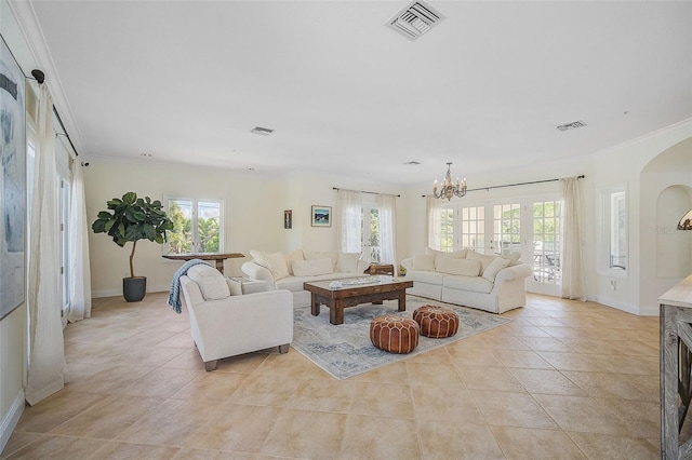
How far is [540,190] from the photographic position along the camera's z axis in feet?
20.2

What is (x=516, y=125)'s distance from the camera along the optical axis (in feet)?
13.1

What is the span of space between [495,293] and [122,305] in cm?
583

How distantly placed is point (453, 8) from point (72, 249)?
17.5 feet

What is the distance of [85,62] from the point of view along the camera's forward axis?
2568mm

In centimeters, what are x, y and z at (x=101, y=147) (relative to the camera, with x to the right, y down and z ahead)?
(-392, -132, 509)

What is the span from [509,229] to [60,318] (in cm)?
703

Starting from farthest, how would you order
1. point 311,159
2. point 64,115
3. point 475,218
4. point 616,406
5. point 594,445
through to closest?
point 475,218
point 311,159
point 64,115
point 616,406
point 594,445

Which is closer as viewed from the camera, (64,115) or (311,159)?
(64,115)

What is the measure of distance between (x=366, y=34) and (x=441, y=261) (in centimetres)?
436

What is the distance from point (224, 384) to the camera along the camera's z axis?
250 centimetres

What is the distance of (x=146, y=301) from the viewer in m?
5.39

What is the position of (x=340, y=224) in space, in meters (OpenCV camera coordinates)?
(-0.14, -0.14, 7.36)

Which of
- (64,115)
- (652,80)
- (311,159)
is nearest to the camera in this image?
(652,80)

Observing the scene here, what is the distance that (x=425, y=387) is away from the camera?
2453 millimetres

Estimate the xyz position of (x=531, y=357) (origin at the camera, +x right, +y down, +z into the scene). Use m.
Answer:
(1.77, 1.22, 3.03)

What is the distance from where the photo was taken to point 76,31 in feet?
7.17

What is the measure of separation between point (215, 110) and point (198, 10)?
5.60 ft

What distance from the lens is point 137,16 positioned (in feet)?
6.64

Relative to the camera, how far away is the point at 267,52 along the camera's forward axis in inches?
94.7

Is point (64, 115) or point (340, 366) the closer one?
point (340, 366)

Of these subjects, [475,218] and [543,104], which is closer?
[543,104]

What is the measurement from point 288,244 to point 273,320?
438 cm
